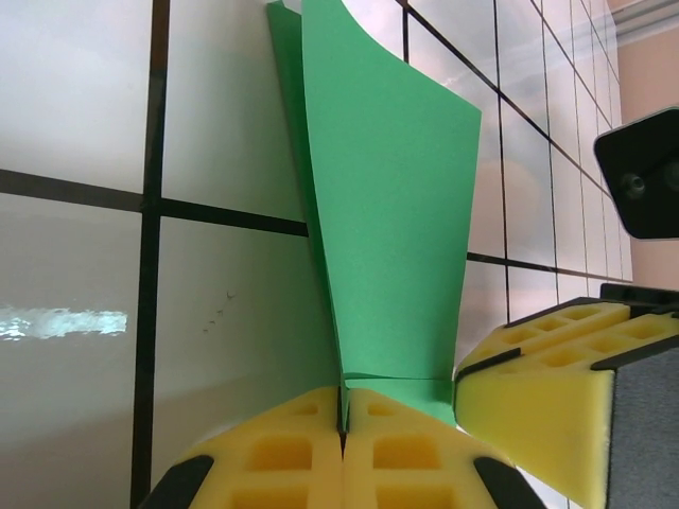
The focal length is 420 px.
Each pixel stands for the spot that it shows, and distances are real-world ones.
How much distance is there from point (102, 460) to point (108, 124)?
0.212 ft

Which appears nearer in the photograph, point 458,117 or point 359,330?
point 359,330

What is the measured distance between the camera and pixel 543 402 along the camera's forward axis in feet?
0.348

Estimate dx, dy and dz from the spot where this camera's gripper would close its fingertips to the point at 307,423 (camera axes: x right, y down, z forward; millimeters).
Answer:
(-7, -4, -19)

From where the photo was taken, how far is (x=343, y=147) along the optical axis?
129 mm

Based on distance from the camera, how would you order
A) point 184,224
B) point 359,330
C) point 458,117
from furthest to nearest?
point 458,117 → point 359,330 → point 184,224

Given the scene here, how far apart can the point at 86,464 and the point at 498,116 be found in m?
0.248

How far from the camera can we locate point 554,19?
0.358m

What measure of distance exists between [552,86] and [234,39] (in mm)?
317

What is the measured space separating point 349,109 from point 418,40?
72 millimetres

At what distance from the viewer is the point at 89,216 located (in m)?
0.079

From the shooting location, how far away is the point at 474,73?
221 millimetres

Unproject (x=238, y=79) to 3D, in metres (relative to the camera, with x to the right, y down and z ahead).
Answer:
(-0.025, -0.045, 0.107)

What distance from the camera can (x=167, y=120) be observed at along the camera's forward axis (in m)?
0.092

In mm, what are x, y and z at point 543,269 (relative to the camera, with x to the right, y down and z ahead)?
(142, 9, 287)

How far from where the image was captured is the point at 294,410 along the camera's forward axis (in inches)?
3.12

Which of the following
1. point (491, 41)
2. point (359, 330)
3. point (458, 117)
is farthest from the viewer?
point (491, 41)

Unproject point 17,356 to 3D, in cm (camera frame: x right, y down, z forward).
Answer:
(-5.4, 1.7, 7.0)

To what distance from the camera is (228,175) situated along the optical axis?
0.103m

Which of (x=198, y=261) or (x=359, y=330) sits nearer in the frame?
(x=198, y=261)

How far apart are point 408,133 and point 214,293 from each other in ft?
0.297

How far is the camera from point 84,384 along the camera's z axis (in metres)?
0.077

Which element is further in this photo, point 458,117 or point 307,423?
point 458,117

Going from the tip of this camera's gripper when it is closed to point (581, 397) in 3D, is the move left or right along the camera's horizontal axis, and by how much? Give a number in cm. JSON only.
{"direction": "right", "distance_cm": 5.7}

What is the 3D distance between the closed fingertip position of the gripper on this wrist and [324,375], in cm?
3.0

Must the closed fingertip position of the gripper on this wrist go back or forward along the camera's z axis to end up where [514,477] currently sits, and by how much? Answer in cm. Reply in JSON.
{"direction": "back", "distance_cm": 3.5}
